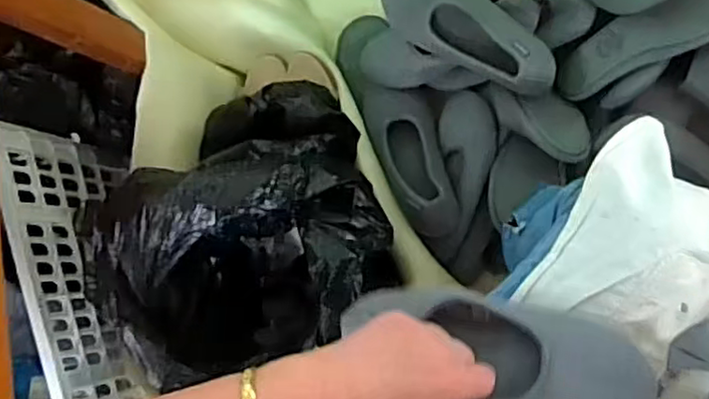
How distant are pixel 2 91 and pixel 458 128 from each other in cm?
65.7

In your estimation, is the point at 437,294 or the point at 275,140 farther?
the point at 275,140

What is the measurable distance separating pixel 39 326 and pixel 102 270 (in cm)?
10.8

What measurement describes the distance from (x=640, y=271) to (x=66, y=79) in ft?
2.892

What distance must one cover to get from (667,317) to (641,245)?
0.233ft

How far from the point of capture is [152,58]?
918mm

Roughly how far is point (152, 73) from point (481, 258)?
1.635 ft

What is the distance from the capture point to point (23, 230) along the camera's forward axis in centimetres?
91.8

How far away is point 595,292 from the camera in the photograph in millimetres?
504

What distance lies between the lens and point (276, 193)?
30.93 inches

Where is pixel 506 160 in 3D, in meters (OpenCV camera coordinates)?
(0.208, -0.052, 0.875)

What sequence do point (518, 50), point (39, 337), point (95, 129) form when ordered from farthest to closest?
point (95, 129), point (39, 337), point (518, 50)

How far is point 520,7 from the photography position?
851mm

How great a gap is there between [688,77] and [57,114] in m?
0.897

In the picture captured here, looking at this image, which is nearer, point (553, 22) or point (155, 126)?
point (553, 22)

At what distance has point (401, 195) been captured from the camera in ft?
2.945

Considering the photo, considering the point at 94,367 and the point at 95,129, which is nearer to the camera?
the point at 94,367

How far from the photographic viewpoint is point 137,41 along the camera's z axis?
2.907 feet

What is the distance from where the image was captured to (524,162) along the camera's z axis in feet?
2.811

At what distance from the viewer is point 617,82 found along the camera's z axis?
2.703 ft

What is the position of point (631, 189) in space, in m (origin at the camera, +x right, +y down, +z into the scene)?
(0.228, -0.008, 0.512)

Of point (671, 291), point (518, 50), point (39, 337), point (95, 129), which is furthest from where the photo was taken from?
point (95, 129)

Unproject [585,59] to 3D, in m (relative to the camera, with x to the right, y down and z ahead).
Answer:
(0.301, -0.180, 0.830)
